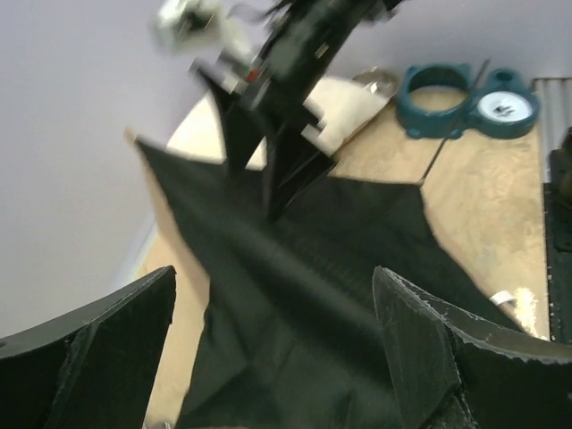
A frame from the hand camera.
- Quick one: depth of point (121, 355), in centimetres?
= 9.9
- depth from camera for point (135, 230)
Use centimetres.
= 72.6
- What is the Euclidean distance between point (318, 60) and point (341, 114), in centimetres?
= 39.4
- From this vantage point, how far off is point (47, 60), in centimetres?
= 52.7
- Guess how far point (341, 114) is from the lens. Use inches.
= 26.4
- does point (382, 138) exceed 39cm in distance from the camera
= yes
